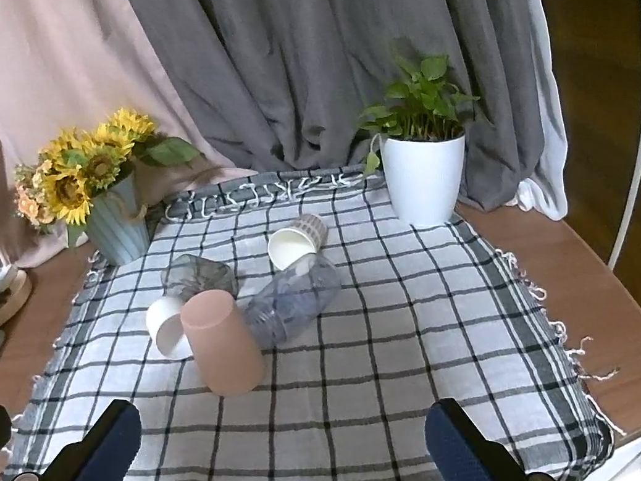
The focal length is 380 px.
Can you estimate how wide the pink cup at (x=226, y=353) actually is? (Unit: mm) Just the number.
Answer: 63
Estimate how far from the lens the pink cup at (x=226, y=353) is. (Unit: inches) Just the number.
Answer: 14.9
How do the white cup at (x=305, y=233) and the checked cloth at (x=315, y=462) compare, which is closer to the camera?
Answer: checked cloth
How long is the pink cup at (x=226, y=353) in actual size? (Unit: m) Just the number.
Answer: 0.120
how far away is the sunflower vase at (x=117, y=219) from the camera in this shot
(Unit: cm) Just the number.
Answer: 61.7
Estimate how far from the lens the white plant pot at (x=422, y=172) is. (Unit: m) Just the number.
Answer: 0.517
